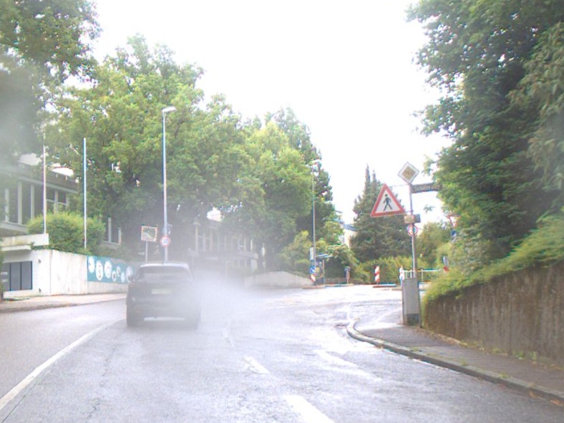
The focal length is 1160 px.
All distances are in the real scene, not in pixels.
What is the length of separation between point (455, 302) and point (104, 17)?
1808cm

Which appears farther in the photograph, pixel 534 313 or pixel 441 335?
pixel 441 335

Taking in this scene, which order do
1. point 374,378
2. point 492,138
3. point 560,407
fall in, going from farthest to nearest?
1. point 492,138
2. point 374,378
3. point 560,407

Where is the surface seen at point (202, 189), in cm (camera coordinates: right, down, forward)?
(-525, -142, 7672)

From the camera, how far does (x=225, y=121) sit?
7456 cm

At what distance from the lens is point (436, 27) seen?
21.9m

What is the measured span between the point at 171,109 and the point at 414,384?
57626 mm

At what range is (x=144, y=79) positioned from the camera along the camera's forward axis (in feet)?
248

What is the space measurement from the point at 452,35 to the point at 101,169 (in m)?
52.3

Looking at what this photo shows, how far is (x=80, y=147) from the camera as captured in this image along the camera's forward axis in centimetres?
7343

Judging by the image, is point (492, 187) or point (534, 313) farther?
point (492, 187)

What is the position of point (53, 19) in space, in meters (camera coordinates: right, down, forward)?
(-6.99, -5.58, 35.01)

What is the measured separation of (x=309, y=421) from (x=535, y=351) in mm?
8141

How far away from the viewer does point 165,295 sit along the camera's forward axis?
28087mm

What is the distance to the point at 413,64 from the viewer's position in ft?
72.8

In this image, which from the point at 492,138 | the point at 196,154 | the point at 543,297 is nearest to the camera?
the point at 543,297

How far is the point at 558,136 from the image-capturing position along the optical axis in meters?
17.0

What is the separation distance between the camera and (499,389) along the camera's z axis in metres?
15.3

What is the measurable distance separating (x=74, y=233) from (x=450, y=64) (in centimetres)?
4428

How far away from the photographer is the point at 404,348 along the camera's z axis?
2186 centimetres

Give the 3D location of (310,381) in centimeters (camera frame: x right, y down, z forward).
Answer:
(38, 216, 1543)

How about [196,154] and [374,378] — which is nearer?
[374,378]

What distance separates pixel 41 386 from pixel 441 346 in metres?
9.71
